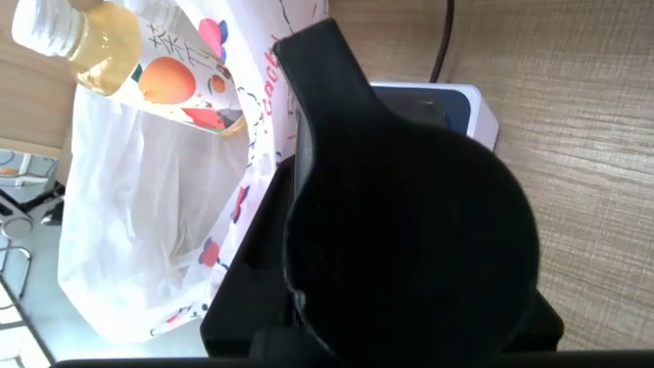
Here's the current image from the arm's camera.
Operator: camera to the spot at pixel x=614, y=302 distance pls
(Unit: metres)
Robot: Approximately 0.173 metres
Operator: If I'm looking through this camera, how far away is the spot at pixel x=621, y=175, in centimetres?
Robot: Approximately 18.0 centimetres
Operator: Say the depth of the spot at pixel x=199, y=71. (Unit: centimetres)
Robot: Approximately 28.5 centimetres
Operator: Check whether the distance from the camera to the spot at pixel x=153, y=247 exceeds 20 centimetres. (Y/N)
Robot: Y
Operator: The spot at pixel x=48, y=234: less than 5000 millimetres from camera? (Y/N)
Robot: Y
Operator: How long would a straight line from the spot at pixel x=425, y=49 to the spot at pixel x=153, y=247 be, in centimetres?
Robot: Approximately 32.1 centimetres
